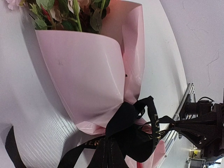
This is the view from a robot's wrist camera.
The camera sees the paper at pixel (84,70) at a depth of 110 millimeters.
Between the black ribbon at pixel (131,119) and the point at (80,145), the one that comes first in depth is the black ribbon at pixel (131,119).
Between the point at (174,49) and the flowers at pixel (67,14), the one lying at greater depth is the point at (174,49).
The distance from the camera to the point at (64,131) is 170 millimeters.
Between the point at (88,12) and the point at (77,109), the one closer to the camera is the point at (77,109).
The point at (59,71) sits 111 millimeters from the camera.
